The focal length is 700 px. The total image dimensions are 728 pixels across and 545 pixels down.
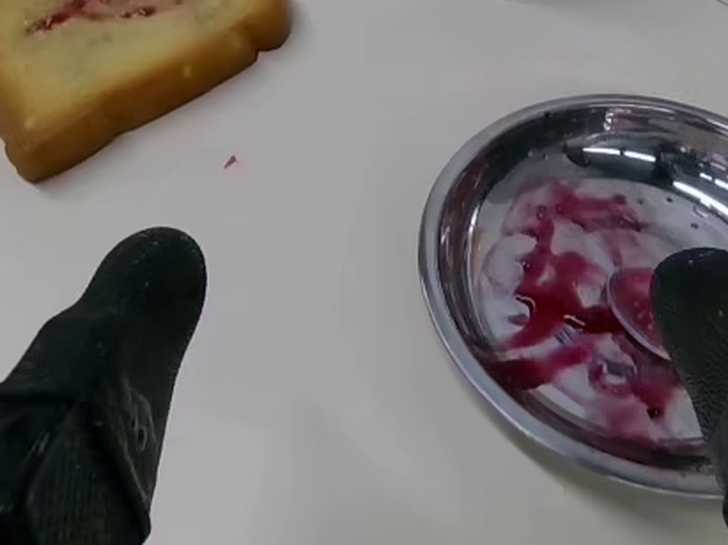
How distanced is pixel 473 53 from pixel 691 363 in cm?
23.0

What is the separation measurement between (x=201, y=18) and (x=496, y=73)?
0.126 meters

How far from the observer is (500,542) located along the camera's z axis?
18.9cm

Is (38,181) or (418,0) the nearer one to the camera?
(38,181)

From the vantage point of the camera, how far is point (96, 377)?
2.71 inches

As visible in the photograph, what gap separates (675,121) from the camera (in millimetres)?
244

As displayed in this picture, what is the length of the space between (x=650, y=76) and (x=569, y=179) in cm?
7.7

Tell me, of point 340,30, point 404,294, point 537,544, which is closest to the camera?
point 537,544

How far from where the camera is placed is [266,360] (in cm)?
22.1

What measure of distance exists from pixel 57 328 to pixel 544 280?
17.7 centimetres

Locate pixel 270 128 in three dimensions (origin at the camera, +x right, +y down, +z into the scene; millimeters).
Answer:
(-37, -58, 274)

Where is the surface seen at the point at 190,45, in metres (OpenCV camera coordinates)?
(-0.070, -0.092, 0.275)

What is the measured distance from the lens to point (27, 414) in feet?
0.212

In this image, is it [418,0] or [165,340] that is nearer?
[165,340]

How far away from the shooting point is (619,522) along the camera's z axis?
0.190 metres

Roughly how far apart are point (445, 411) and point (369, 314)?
4.1cm

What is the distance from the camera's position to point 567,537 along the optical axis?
0.189m

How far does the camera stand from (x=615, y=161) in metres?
0.251

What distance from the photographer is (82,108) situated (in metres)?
0.258

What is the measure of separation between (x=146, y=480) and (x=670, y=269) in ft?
0.245

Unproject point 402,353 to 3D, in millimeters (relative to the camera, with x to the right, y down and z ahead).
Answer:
(13, 25, 221)

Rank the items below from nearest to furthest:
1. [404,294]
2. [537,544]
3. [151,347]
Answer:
[151,347] < [537,544] < [404,294]

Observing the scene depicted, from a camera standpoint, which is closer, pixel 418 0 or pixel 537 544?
pixel 537 544
